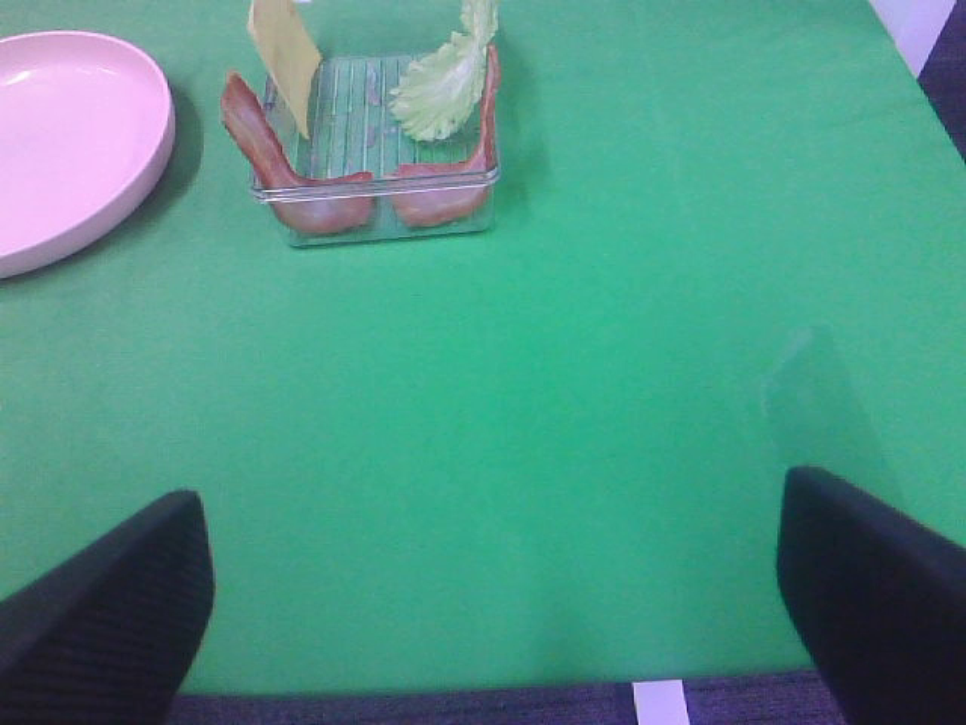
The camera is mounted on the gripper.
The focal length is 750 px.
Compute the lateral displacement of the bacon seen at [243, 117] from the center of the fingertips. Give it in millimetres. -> 118 mm left.
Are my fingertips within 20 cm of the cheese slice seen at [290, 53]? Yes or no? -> No.
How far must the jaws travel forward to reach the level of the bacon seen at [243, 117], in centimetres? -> 30.9 cm.
